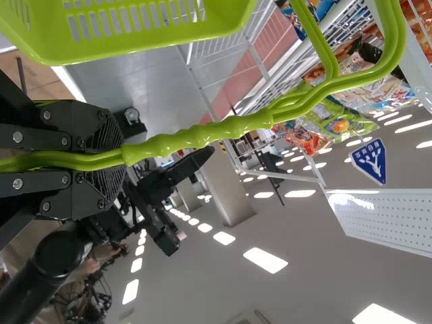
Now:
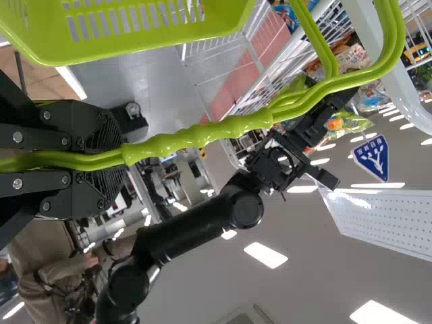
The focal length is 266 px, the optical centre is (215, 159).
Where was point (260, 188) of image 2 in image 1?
moved
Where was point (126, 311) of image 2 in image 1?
moved
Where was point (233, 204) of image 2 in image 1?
moved
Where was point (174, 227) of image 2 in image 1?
moved
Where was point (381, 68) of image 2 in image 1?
moved
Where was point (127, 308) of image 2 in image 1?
moved
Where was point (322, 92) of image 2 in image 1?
moved
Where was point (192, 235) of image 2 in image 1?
moved
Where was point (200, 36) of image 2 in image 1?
moved
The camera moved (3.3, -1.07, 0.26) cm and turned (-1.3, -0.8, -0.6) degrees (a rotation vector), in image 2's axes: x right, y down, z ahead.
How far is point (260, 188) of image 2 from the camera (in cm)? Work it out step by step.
Same point in image 1: it moved, so can't triangulate
Depth by eye ~ 52.2 cm
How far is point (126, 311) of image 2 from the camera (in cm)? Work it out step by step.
Same point in image 1: it moved, so can't triangulate
Depth by eye ~ 45.9 cm
